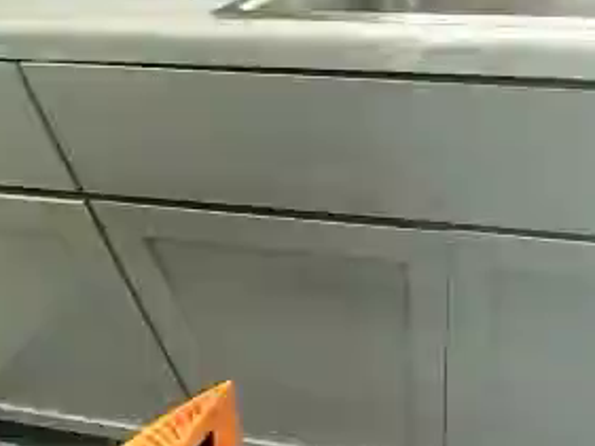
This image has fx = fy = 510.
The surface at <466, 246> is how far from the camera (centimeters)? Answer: About 53.7 cm.
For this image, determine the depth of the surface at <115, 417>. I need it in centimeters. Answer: Somewhere near 104.5 cm.
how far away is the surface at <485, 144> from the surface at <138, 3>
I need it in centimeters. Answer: That's roughly 40.1 cm.
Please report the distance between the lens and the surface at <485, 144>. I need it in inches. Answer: It's about 18.4 in away.
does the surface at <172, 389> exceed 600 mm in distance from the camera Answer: yes
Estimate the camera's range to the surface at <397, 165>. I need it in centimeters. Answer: Maybe 51.6 cm.
